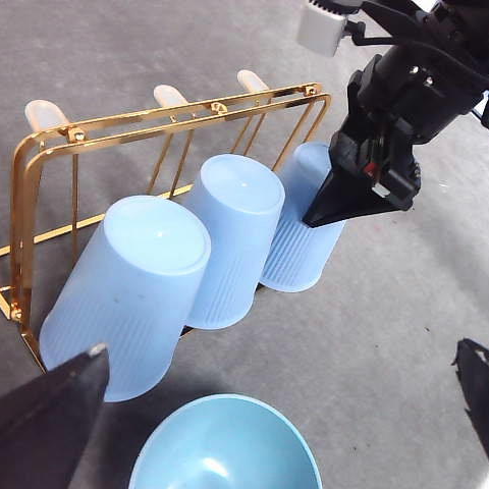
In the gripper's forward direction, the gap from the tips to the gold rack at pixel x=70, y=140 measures 11.4 cm.
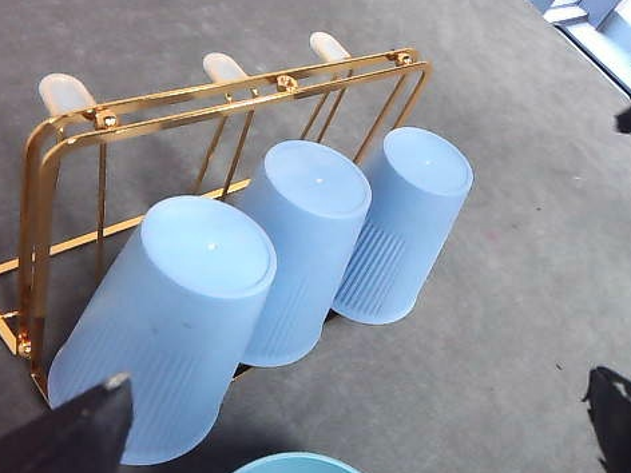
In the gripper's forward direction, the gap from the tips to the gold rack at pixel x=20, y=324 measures 16.8 cm.
